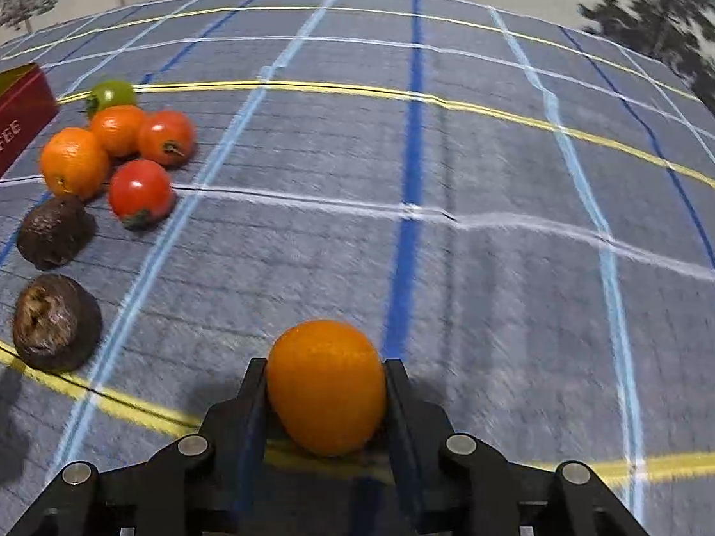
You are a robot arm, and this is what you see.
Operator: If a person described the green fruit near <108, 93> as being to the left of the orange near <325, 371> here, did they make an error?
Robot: no
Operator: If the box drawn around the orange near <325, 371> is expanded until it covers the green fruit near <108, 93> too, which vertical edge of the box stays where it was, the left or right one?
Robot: right
